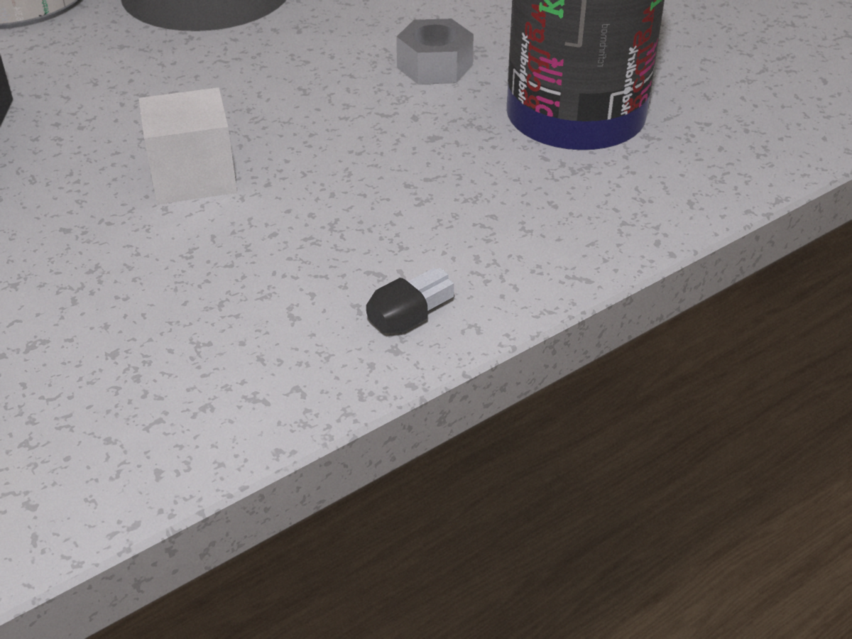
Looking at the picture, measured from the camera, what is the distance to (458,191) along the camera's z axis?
1.591 feet

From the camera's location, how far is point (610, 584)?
137.0 centimetres

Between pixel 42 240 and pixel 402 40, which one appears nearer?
pixel 42 240

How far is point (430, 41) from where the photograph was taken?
0.562m

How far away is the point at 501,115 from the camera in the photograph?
52.8 cm

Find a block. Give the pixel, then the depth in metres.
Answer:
[187,145], 0.463 metres

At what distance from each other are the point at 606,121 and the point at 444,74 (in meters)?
0.089

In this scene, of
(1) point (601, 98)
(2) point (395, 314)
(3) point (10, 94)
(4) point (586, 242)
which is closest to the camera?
(2) point (395, 314)

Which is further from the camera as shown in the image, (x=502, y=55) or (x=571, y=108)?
(x=502, y=55)

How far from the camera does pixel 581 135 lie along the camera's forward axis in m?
0.502

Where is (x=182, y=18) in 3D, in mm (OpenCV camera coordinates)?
(-123, -153, 582)

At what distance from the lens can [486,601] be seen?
4.441ft

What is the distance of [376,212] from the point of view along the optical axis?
1.555 ft

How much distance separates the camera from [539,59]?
1.594 ft

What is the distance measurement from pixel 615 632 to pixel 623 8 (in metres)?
0.997

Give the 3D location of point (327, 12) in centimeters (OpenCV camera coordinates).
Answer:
(-5.1, -16.1, 60.1)

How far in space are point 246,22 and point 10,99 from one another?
0.127m

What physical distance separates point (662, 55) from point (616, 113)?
3.51 inches
